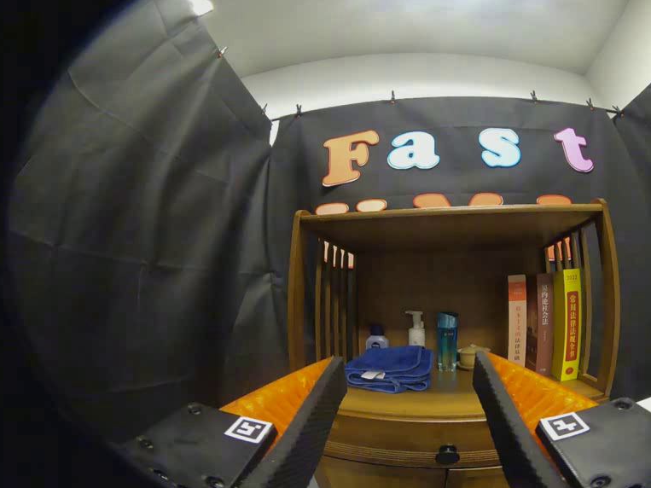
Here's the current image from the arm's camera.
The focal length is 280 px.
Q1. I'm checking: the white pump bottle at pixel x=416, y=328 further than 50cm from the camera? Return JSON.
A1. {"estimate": true}

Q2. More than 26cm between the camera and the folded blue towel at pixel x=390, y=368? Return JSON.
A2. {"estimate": true}

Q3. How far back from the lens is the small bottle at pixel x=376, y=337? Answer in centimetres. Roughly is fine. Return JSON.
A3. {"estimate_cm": 73}

